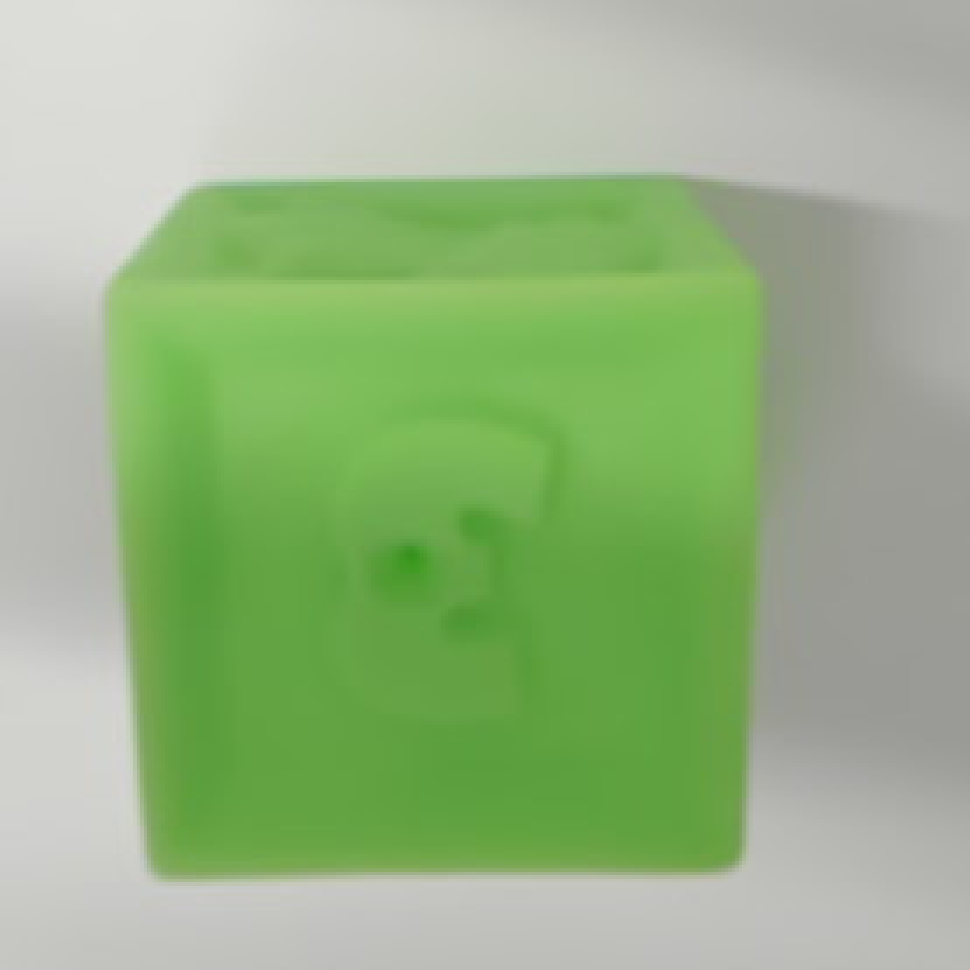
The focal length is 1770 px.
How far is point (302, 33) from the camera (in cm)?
18.7
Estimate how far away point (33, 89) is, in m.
0.19
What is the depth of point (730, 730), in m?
0.15
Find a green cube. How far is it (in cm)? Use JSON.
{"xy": [439, 418], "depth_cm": 14.5}
